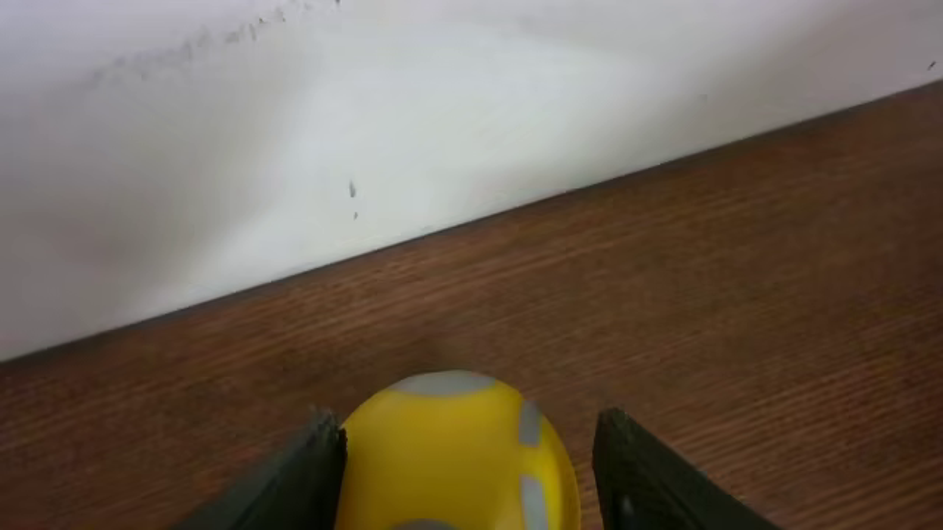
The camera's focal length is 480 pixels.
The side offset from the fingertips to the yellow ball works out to 0.1 cm left.
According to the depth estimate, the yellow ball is 7.4 cm from the camera.
